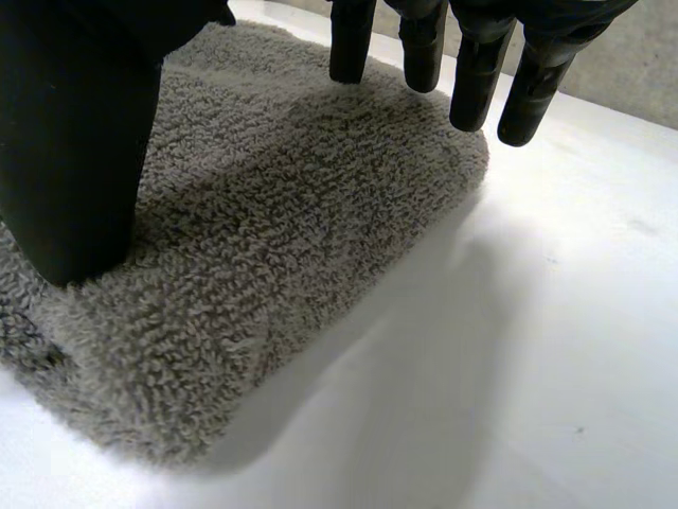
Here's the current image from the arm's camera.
Looking at this photo, what's the depth of the spot at pixel (646, 63)? Report lengths in meters. Answer in JSON.
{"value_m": 0.486}
Looking at this photo, what's the depth of the spot at pixel (654, 31)? Report lengths in meters. Answer in JSON.
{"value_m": 0.472}
Looking at this photo, what's the depth of the spot at pixel (393, 42)? Report lengths in meters. Answer in JSON.
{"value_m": 0.668}
